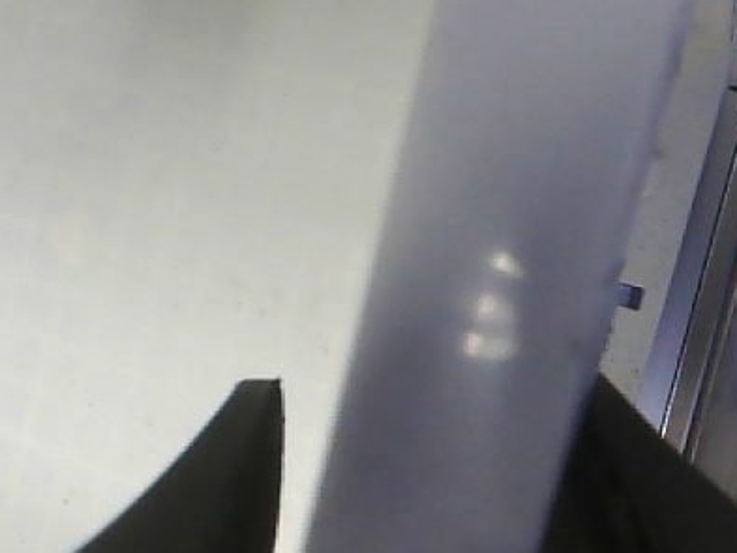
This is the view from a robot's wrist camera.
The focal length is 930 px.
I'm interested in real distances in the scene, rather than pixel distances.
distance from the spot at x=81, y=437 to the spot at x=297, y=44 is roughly 15.0 centimetres
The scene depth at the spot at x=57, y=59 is 32.7 centimetres.
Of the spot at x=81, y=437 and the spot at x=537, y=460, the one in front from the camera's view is the spot at x=537, y=460.
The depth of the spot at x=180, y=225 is 30.8 centimetres.
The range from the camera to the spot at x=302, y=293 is 29.6 centimetres.
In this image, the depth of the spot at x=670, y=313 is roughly 25.9 centimetres.
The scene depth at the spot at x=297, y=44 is 29.5 centimetres.
